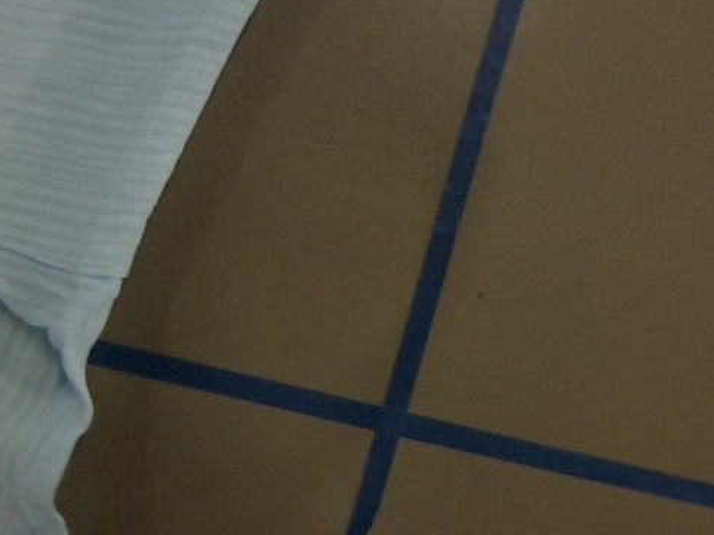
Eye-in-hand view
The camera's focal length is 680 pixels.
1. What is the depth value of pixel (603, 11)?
27.1 centimeters
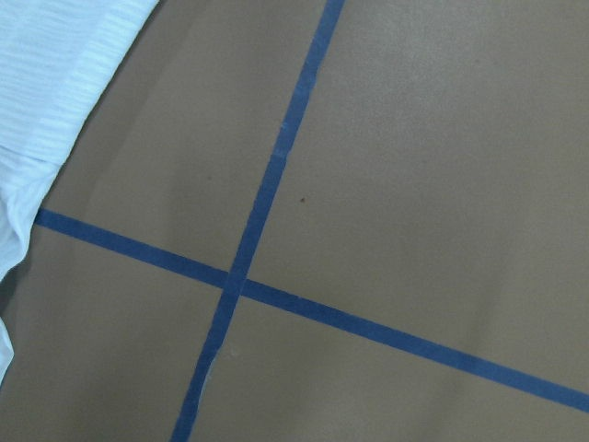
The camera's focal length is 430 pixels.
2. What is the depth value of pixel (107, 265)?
24.0 centimeters
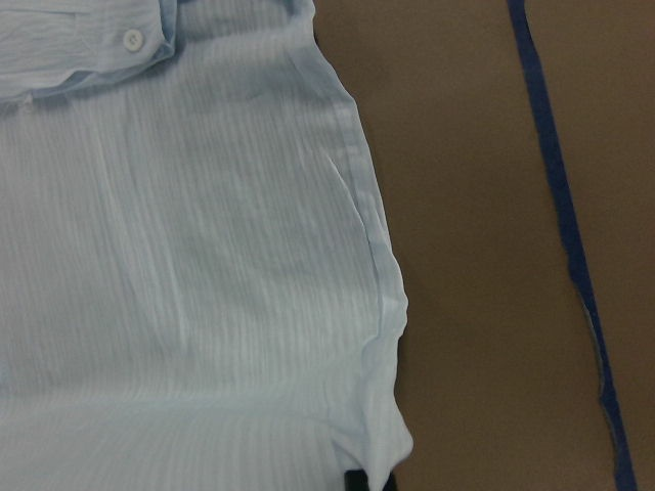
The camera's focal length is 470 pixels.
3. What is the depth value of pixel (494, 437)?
25.3 centimeters
